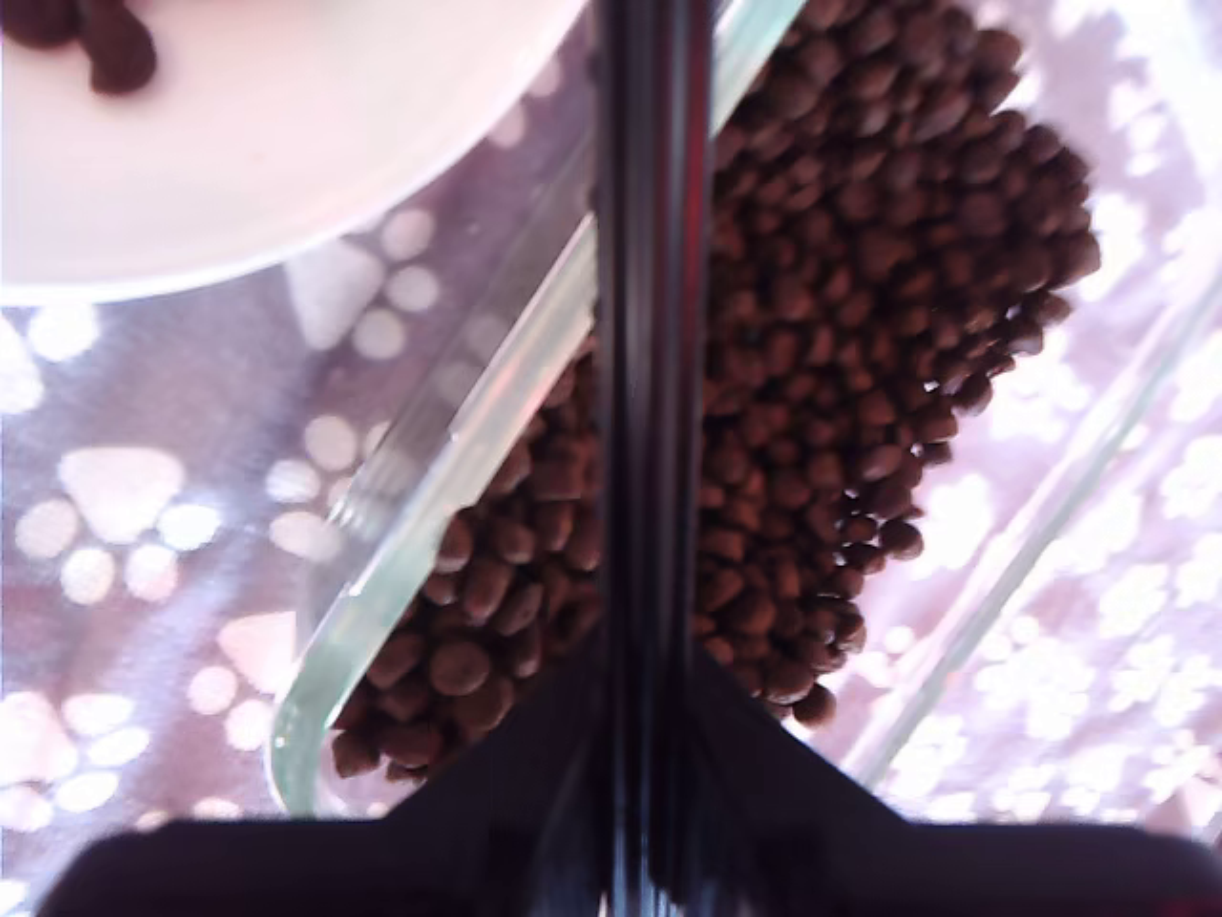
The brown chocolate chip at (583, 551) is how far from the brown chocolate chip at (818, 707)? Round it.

Measured point to point, the brown chocolate chip at (818, 707) and the brown chocolate chip at (583, 551) are 3 inches apart.

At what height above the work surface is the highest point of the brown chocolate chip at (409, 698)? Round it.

The top of the brown chocolate chip at (409, 698) is 2 inches above the work surface.

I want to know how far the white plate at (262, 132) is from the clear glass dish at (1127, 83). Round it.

The real-world distance between the white plate at (262, 132) and the clear glass dish at (1127, 83) is approximately 9 inches.

